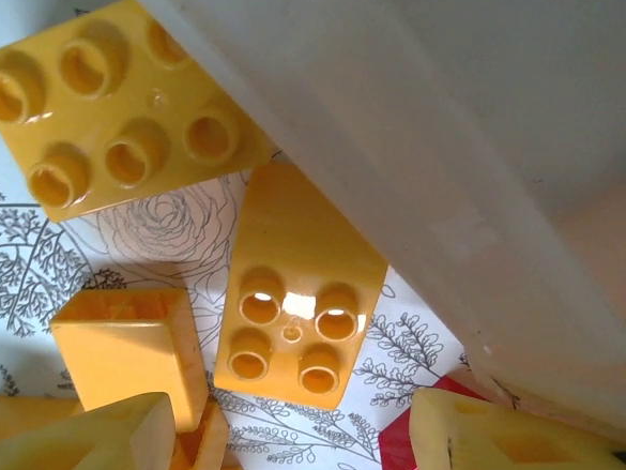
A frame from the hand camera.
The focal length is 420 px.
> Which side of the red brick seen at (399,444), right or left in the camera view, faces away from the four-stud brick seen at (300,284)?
right
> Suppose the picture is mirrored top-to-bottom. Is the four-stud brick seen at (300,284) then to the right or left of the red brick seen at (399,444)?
left
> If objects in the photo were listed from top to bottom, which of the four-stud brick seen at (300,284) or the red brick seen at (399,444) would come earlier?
the four-stud brick
